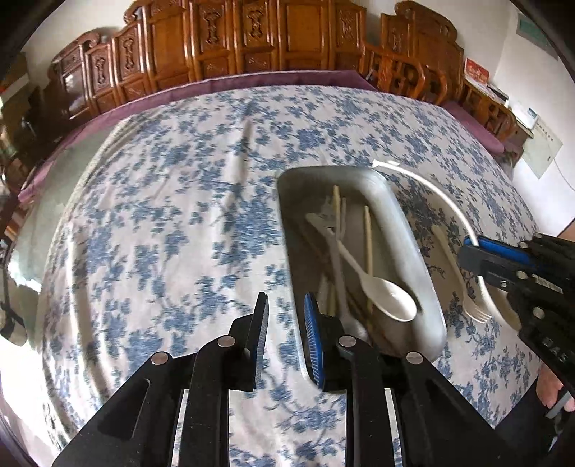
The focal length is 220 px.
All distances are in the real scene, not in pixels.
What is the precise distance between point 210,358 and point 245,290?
142mm

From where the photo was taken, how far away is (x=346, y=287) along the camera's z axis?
208mm

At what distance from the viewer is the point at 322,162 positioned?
0.31 metres

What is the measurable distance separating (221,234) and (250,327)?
16.7 centimetres

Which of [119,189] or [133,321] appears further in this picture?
[119,189]

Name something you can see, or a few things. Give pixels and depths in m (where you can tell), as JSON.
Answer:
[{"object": "grey metal tray", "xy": [406, 230], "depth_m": 0.187}, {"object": "big table", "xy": [162, 216], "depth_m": 0.253}, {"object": "red sign", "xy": [477, 74]}, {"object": "white fork", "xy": [467, 302], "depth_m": 0.199}, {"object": "white spoon", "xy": [388, 300], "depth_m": 0.184}]

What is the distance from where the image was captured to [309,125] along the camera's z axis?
0.36 metres

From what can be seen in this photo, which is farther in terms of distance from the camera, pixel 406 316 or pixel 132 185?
pixel 132 185

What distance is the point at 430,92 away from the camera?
620 mm

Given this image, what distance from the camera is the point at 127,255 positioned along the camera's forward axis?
22.2 cm

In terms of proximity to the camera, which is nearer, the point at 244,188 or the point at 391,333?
the point at 391,333

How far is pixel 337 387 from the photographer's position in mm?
65

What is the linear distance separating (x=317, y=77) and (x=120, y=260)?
1.06 m

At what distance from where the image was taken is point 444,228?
255mm

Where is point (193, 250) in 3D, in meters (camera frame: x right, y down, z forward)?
(-0.103, 0.007, 0.229)

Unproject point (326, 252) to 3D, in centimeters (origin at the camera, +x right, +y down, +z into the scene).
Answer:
(4.1, 0.8, 22.5)

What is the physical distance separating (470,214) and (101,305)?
54.8cm

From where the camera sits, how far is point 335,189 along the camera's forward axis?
0.24 m
